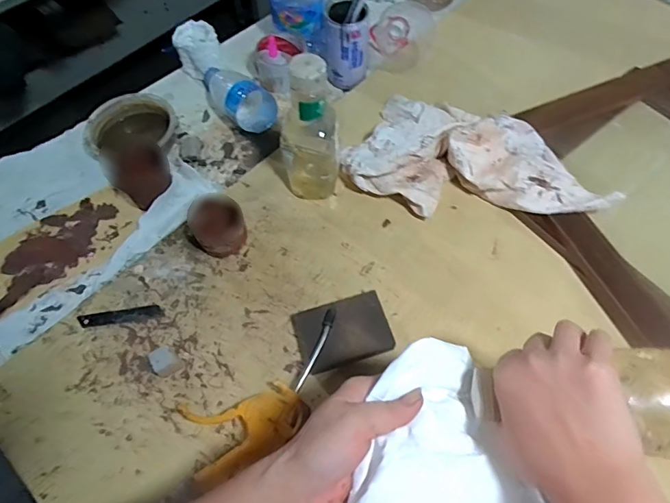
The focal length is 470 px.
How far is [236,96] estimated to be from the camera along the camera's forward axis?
0.67 metres

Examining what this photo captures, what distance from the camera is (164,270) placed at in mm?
603

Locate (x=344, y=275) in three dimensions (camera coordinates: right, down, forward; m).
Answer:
(0.013, 0.030, 0.593)

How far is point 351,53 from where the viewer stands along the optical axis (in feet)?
2.34

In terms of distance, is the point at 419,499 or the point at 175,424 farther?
the point at 175,424

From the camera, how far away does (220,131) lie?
2.426 feet

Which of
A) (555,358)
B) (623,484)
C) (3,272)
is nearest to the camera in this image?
(623,484)

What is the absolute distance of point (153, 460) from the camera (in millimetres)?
499

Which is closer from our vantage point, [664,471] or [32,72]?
[664,471]

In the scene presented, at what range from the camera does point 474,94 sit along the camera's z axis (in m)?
0.76

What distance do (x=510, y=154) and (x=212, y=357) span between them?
0.47m

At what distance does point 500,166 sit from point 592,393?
41.3cm

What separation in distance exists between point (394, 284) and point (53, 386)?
41.3cm

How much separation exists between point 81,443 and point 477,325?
0.47 m

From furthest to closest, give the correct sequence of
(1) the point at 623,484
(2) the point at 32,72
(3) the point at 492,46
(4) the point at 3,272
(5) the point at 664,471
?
(2) the point at 32,72 > (3) the point at 492,46 > (4) the point at 3,272 > (5) the point at 664,471 > (1) the point at 623,484

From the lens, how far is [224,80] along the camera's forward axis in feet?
2.39

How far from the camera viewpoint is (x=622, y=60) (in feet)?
2.63

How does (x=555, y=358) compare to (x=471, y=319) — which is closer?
(x=555, y=358)

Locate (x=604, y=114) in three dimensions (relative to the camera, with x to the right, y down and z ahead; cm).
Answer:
(40.9, -20.7, 71.4)

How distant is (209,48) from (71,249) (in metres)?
0.38

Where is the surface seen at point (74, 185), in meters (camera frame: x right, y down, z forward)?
(-0.380, -0.096, 0.685)

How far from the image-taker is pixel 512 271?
0.60 meters

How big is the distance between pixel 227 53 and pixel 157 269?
1.308 feet
